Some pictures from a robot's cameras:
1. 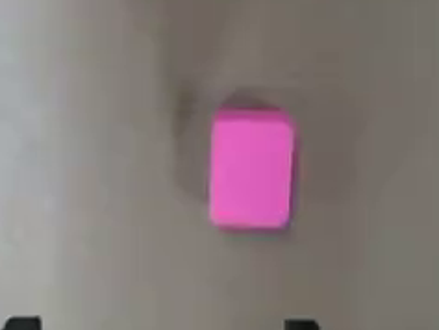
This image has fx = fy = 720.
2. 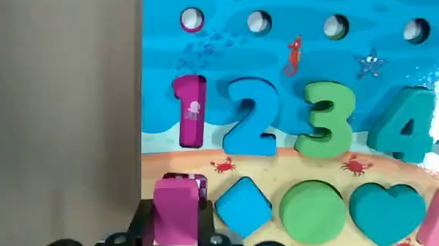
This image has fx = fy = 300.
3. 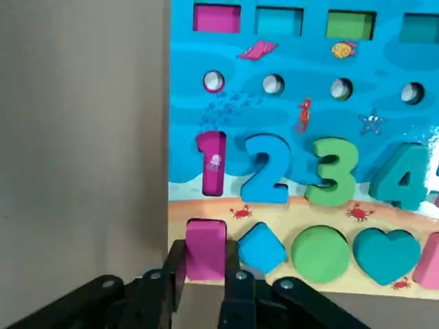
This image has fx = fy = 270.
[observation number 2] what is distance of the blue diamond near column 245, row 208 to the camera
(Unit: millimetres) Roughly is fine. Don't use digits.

one hundred seventy millimetres

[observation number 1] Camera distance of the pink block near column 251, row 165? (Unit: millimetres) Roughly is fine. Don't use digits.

two hundred nine millimetres

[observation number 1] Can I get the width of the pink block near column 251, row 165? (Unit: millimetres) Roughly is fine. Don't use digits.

twenty-four millimetres

